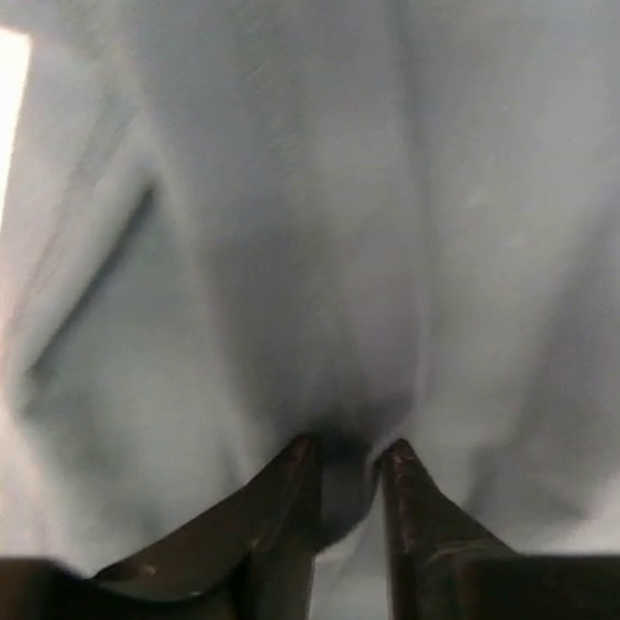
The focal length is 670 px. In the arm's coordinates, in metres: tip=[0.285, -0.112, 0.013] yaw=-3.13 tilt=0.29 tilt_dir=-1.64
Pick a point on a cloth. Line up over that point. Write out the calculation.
Cloth: at (573, 227)
Going straight down, the gripper lands at: (349, 452)
Gap right in the image ≈ 0.043 m
Gap up in the image ≈ 0.051 m
Image right, in the arm's axes = (cos(yaw), sin(yaw)) = (cos(-3.13), sin(-3.13)) = (-1.000, -0.012)
Image up, in the arm's axes = (-sin(yaw), cos(yaw)) = (0.012, -1.000)
Move = gap right × image right + gap up × image up = 0.043 × (-1.000, -0.012) + 0.051 × (0.012, -1.000) = (-0.042, -0.052) m
Goal = tip + move = (0.285, -0.112) + (-0.042, -0.052) = (0.243, -0.164) m
Length of the move = √((-0.042)² + (-0.052)²) = 0.067 m
Lined up already (within 0.02 m)? 0.067 ≥ 0.02, so no
